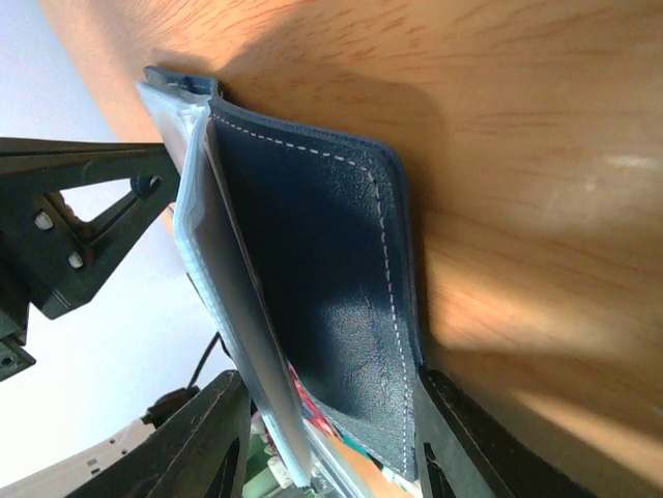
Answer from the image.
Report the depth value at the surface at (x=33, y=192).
15.0 cm

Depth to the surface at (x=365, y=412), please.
11.8 cm

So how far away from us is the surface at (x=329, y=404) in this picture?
13.2 cm

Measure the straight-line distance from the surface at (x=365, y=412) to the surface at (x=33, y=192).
14.2 cm

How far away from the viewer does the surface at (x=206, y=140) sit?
9.2 cm

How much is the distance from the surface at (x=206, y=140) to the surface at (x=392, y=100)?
4.9 cm

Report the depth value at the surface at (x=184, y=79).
12.9 cm

